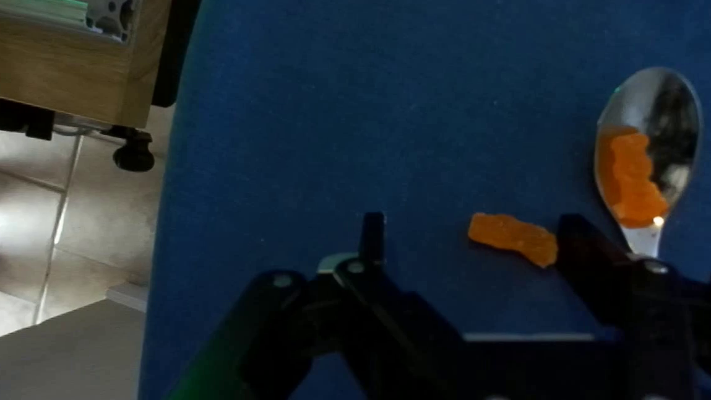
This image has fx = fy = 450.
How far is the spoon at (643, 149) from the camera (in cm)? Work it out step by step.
True size ≈ 5.7 cm
Edge pixels: (620, 229), (668, 68)
Size in the image = √((668 - 620)² + (229 - 68)²) = 168 px
Distance from the camera = focal length × true size / size in the image = 450 × 5.7 / 168 = 15.3 cm
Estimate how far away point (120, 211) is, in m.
1.082
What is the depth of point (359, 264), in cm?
12.3
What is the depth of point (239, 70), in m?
0.185
